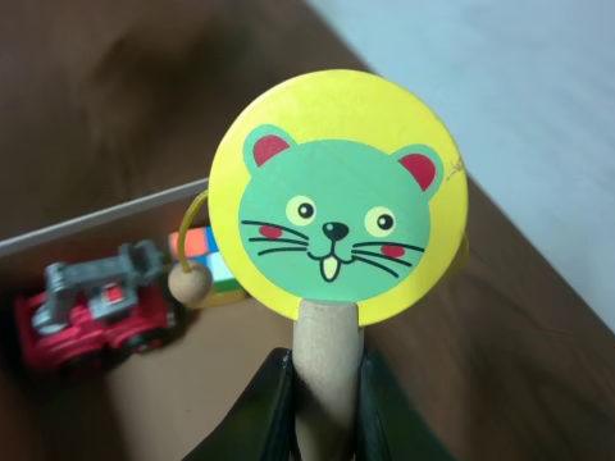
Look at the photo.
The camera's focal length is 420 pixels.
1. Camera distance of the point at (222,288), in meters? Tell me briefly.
Roughly 0.327 m from the viewpoint.
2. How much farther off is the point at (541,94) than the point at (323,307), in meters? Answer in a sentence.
The point at (541,94) sits 0.273 m further back.
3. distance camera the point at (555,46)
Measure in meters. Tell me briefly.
Looks like 0.331 m.
